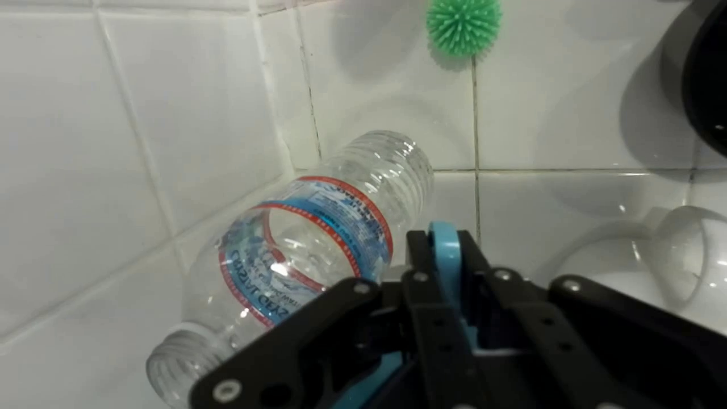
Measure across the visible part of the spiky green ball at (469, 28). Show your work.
Actual size ≈ 3.6 cm
Opposite edges: (427, 28), (498, 28)
Size in the image = 498 − 427 = 71 px
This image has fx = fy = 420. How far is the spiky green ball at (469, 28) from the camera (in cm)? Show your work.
Distance = focal length × actual size ÷ size in the image = 420 × 3.6 ÷ 71 = 21.3 cm
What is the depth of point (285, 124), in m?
0.306
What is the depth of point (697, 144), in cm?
21.5
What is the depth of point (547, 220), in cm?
26.0
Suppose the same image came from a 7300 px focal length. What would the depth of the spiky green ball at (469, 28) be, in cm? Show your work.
Distance = focal length × actual size ÷ size in the image = 7300 × 3.6 ÷ 71 = 370.1 cm
